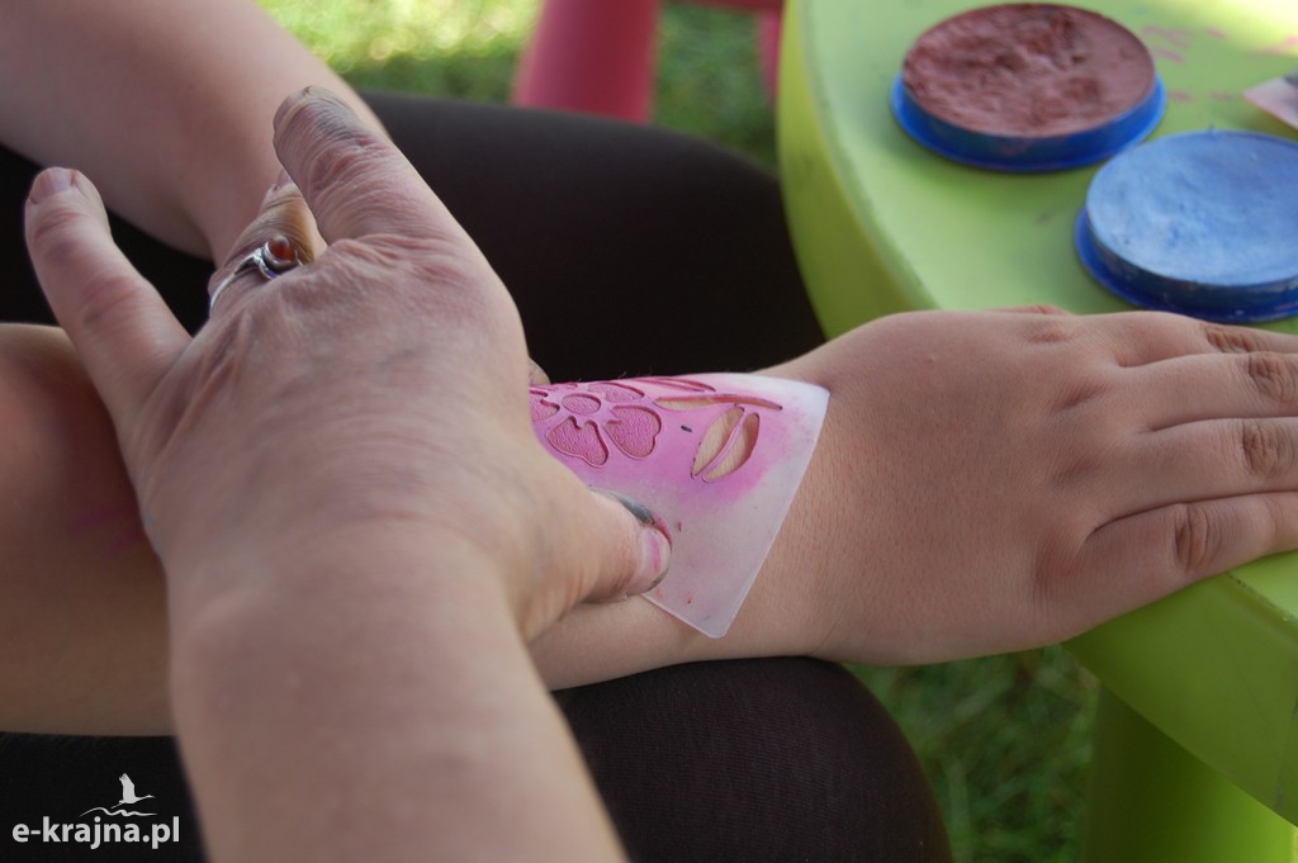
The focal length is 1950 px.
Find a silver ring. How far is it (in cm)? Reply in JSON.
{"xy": [263, 264], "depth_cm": 39.1}
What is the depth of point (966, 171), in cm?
50.3
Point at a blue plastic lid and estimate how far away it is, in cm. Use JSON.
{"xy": [1028, 148], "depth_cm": 49.3}
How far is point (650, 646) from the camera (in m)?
0.44
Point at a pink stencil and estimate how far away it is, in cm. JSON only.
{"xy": [692, 470], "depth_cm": 46.2}
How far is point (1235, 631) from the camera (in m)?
0.41
